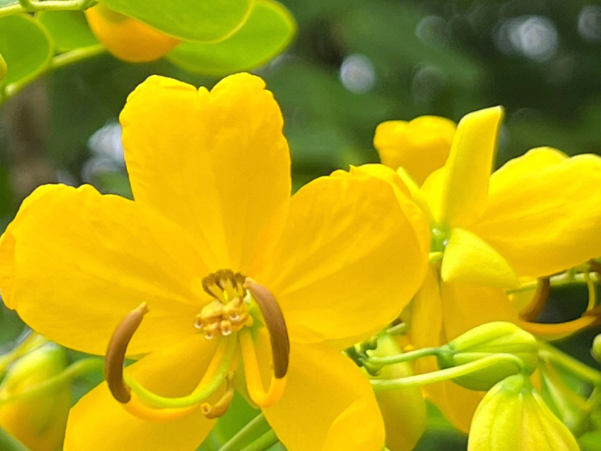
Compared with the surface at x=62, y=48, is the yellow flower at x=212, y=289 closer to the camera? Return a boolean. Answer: True
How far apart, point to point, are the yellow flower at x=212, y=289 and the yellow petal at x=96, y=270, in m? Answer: About 0.011 m apart.
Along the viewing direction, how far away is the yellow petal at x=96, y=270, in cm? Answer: Looks like 14.6 cm.
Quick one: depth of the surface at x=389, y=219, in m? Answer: About 0.143 m.
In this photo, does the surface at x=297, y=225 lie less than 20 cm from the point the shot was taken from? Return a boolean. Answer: True
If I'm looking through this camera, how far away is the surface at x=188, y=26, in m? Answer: Somewhere near 0.145 m.
